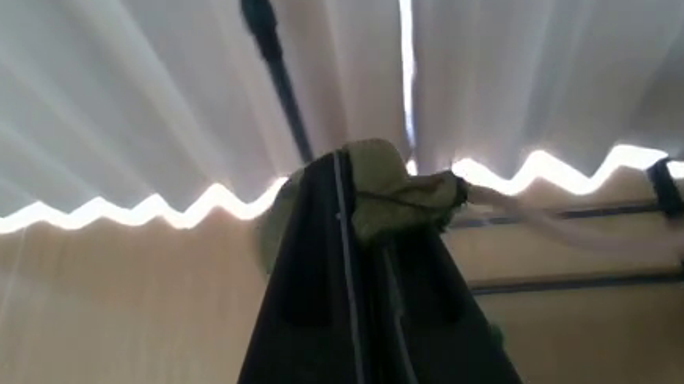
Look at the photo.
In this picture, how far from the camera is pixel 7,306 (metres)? around 1.318 metres
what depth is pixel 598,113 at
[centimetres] around 101.8 centimetres
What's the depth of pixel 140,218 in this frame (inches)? around 54.0 inches
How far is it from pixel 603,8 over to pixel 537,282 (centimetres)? around 58.9 centimetres
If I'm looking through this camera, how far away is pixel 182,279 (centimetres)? around 128.4 centimetres
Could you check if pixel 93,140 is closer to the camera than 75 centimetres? no
